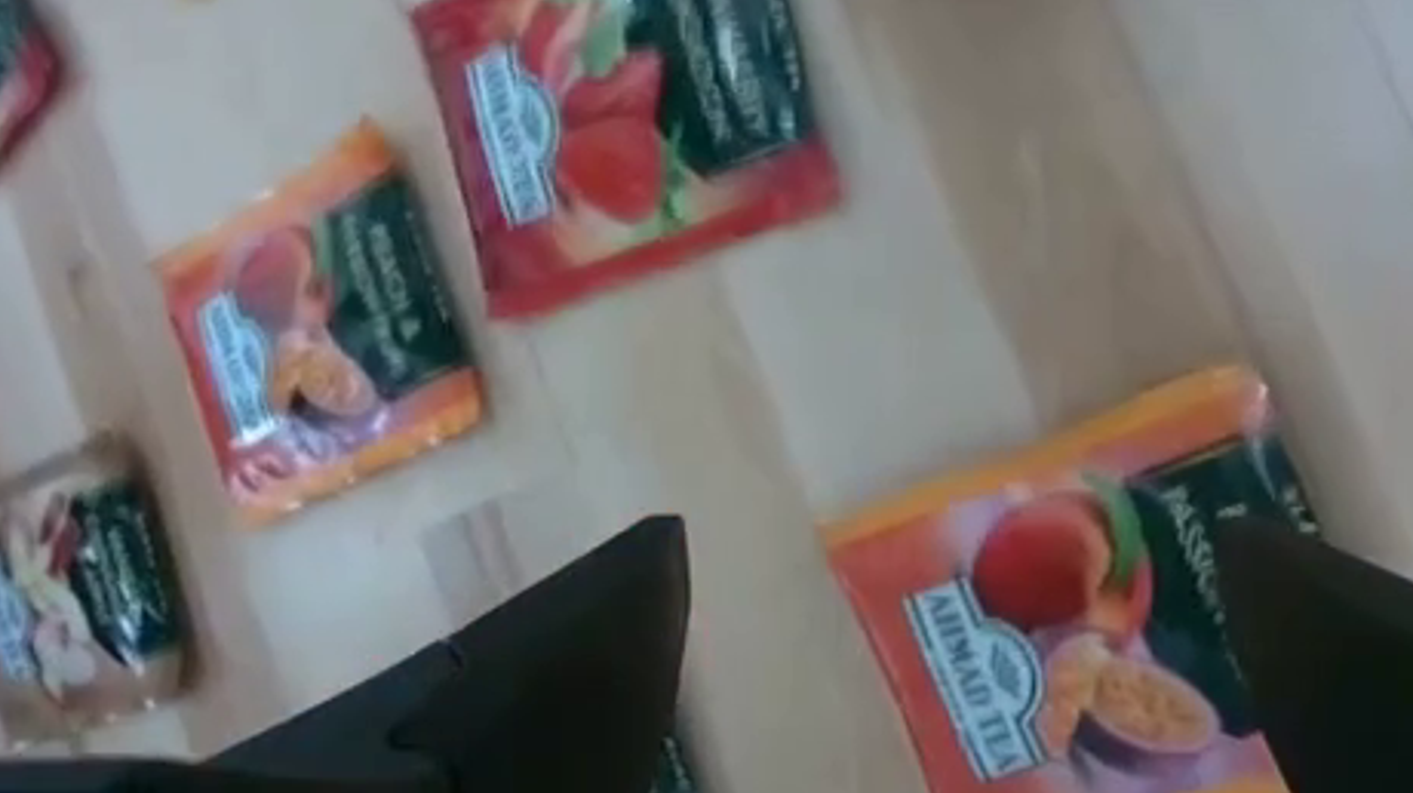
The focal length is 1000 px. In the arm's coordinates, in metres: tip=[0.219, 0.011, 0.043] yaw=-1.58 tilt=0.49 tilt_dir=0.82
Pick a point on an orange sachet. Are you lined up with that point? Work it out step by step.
Orange sachet: at (1082, 625)
Going straight down, the gripper lands at: (1050, 482)
Gap right in the image ≈ 0.006 m
Gap up in the image ≈ -0.022 m
Image right, in the arm's axes = (cos(yaw), sin(yaw)) = (cos(-1.58), sin(-1.58)) = (-0.009, -1.000)
Image up, in the arm's axes = (-sin(yaw), cos(yaw)) = (1.000, -0.009)
Move = gap right × image right + gap up × image up = 0.006 × (-0.009, -1.000) + (-0.022) × (1.000, -0.009) = (-0.022, -0.006) m
Goal = tip + move = (0.219, 0.011) + (-0.022, -0.006) = (0.197, 0.005) m
Length of the move = √((-0.022)² + (-0.006)²) = 0.023 m
Lined up (within 0.02 m)? 0.023 ≥ 0.02, so no
